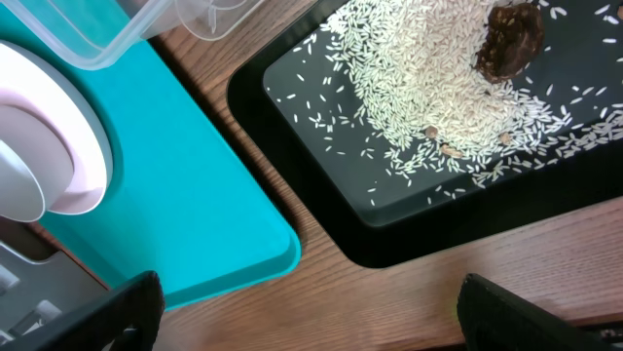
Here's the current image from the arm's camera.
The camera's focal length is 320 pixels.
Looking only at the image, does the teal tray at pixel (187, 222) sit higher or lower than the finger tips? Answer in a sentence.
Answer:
The teal tray at pixel (187, 222) is higher in the image.
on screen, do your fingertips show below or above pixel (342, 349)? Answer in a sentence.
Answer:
In the image, the fingertips are above pixel (342, 349).
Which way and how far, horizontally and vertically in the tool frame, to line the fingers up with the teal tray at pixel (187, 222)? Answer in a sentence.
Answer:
Go 0.133 meters to the left and 0.119 meters down.
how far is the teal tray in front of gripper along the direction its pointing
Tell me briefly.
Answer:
0.217 meters more.
